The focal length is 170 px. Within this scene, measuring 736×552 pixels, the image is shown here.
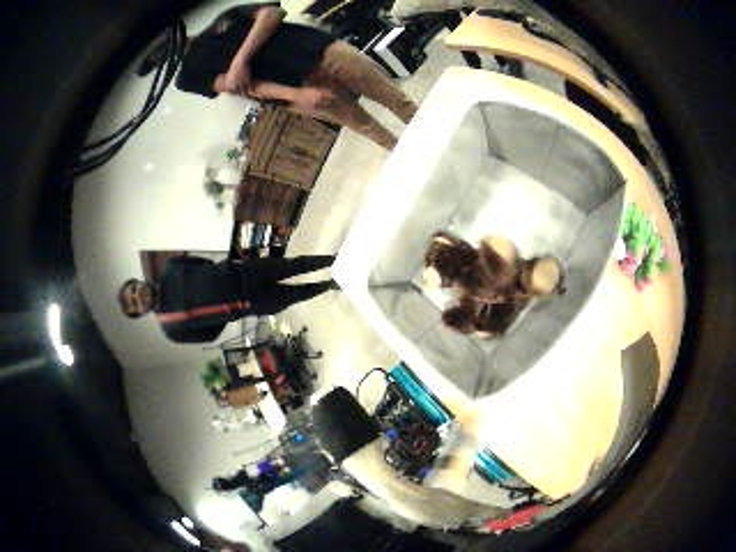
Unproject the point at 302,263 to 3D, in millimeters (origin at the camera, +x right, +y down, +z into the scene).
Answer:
(-452, -62, 1245)

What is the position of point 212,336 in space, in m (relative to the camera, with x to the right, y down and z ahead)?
(-0.970, 0.420, 0.845)

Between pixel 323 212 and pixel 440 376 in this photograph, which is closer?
pixel 440 376

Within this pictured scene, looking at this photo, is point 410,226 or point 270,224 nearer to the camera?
point 410,226

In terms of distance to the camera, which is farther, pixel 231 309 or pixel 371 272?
pixel 231 309

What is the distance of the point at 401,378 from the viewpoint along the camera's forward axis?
0.464m

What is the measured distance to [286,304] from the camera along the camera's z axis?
1.157 metres

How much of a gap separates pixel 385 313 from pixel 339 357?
1752 mm

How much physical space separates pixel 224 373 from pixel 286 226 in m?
2.417

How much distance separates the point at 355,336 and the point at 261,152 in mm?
2114

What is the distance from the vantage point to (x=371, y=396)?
147.5cm

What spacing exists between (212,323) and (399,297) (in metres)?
1.136

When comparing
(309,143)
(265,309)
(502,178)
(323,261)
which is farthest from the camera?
(309,143)

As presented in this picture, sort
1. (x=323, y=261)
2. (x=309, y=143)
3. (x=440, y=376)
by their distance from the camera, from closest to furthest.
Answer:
1. (x=440, y=376)
2. (x=323, y=261)
3. (x=309, y=143)

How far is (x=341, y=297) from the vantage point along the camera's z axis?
1.701 metres

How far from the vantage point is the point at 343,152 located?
1704 mm

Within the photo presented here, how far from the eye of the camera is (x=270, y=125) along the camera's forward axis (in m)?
1.275

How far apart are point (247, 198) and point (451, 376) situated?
229.5cm

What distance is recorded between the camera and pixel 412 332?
0.238 metres

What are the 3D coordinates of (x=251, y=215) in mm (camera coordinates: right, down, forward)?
(-1347, -685, 1814)

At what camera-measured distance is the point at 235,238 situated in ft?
6.498

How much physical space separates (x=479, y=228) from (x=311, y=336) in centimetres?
219.1

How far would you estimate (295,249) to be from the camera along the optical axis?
234.5cm
